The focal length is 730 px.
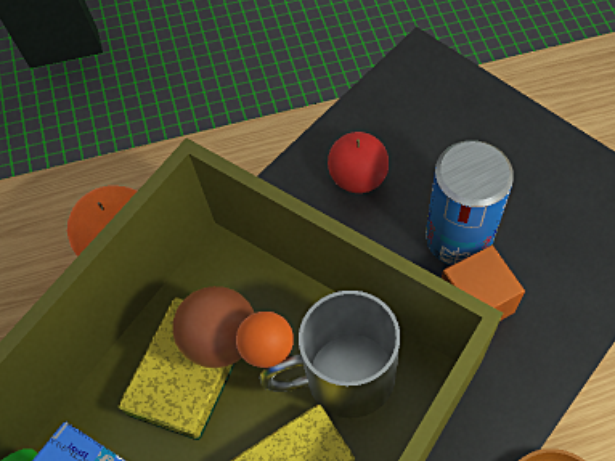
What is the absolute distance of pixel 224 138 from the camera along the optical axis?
0.784 m

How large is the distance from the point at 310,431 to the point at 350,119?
342 millimetres

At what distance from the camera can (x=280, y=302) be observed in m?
0.686

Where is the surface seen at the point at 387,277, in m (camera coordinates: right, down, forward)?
(0.065, 0.038, 0.587)

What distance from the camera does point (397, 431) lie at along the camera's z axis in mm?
620

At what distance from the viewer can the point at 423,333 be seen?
0.639 meters

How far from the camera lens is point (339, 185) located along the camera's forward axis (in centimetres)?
71.9

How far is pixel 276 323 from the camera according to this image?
0.553 metres

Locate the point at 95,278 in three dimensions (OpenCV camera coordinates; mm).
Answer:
(-163, 38, 603)

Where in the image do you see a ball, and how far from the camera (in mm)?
(211, 326), 581 mm

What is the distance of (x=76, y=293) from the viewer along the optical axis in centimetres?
59.0

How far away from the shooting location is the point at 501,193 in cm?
59.0
